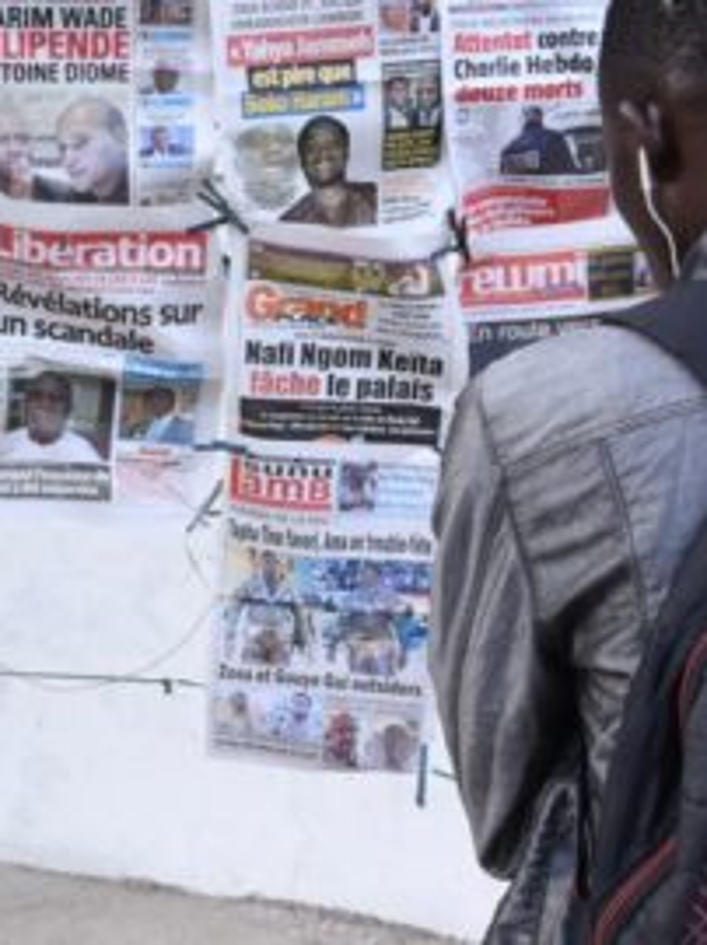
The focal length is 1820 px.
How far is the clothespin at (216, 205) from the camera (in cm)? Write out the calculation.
Endpoints: (188, 227), (249, 227)
Physical size ~ 9.5 cm
Size in the image = 249 - 188 = 61 px
Depth = focal length * physical size / size in the image = 1820 * 9.5 / 61 = 283.4 cm
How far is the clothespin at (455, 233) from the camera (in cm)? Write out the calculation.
Endpoints: (450, 208), (468, 264)
Physical size ~ 9.0 cm
Size in the image = sqrt((468 - 450)**2 + (264 - 208)**2) = 59 px
Depth = focal length * physical size / size in the image = 1820 * 9.0 / 59 = 277.6 cm
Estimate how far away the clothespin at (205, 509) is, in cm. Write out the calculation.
Endpoints: (224, 480), (185, 533)
Physical size ~ 11.3 cm
Size in the image = sqrt((224 - 185)**2 + (533 - 480)**2) = 66 px
Depth = focal length * physical size / size in the image = 1820 * 11.3 / 66 = 311.6 cm
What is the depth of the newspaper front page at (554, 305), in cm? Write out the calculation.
Endpoints: (463, 323), (636, 247)
Physical size ~ 28.7 cm
Size in the image = sqrt((636 - 463)**2 + (323 - 247)**2) = 189 px
Depth = focal length * physical size / size in the image = 1820 * 28.7 / 189 = 276.4 cm
